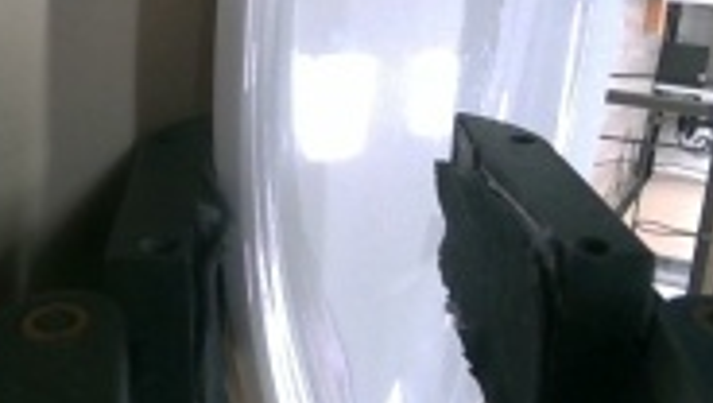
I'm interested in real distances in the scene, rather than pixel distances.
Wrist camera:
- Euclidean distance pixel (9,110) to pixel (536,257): 5.3 cm
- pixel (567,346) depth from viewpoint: 7.4 cm
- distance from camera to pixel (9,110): 8.1 cm
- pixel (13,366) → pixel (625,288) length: 4.9 cm
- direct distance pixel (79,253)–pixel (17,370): 2.7 cm
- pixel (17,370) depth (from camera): 5.8 cm
